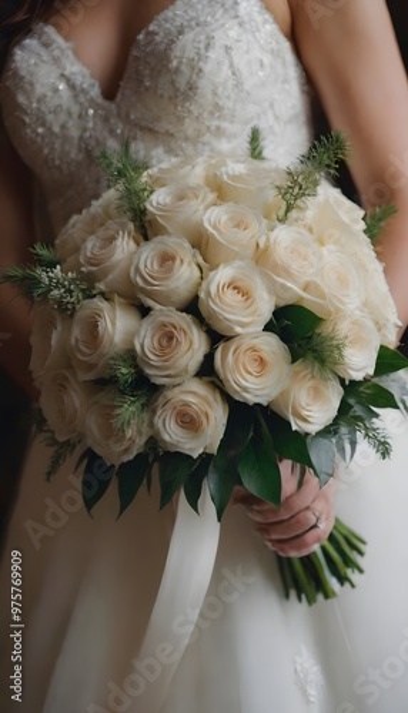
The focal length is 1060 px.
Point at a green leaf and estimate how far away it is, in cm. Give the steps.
Location: (261, 464)
Edges: (257, 411), (267, 501)
Size in pixels = sqrt((267 - 257)^2 + (501 - 411)^2) = 91 px
Real size: about 7.6 cm
Depth = focal length * real size / size in pixels = 1060 * 7.6 / 91 = 88.5 cm
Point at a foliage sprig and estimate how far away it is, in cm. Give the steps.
Location: (129, 183)
Edges: (116, 153), (146, 237)
Size in pixels = sqrt((146 - 116)^2 + (237 - 153)^2) = 89 px
Real size: about 7.7 cm
Depth = focal length * real size / size in pixels = 1060 * 7.7 / 89 = 91.7 cm
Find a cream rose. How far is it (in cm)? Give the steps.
Location: (102, 334)
Edges: (77, 374), (121, 301)
Size in pixels = sqrt((121 - 77)^2 + (374 - 301)^2) = 85 px
Real size: about 7.0 cm
Depth = focal length * real size / size in pixels = 1060 * 7.0 / 85 = 87.3 cm
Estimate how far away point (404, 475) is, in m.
1.115
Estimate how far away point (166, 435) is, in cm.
84.5
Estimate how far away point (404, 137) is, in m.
1.142
